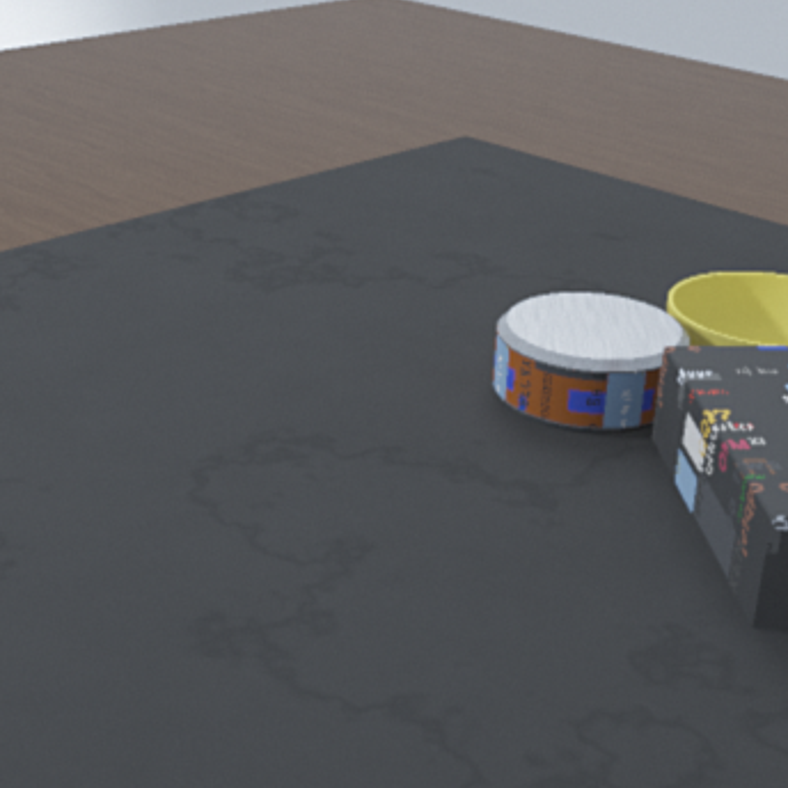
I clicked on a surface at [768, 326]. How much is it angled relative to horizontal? 47 deg
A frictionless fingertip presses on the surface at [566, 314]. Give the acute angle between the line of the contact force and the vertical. 0 deg
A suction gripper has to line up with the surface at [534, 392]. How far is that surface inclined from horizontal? 90 deg
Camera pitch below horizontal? 25 deg
